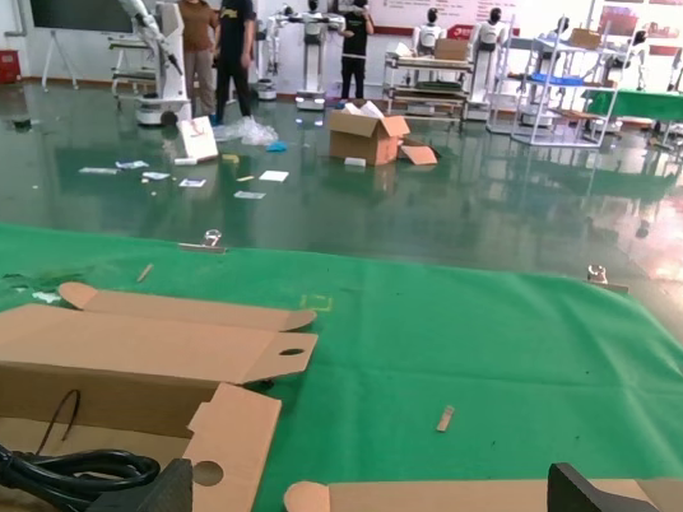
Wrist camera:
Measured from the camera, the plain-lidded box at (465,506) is 0.359 metres away.
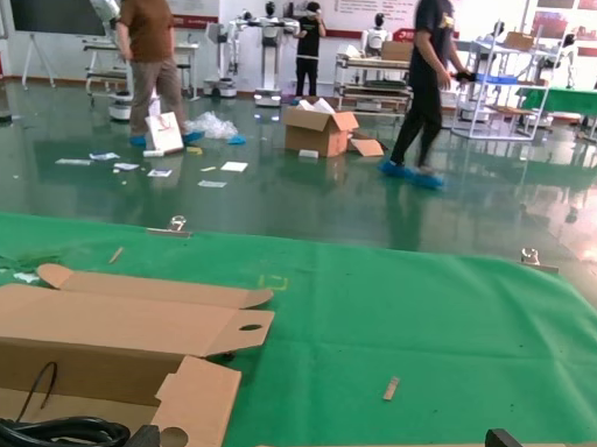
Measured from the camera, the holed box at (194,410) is 0.330 metres away.
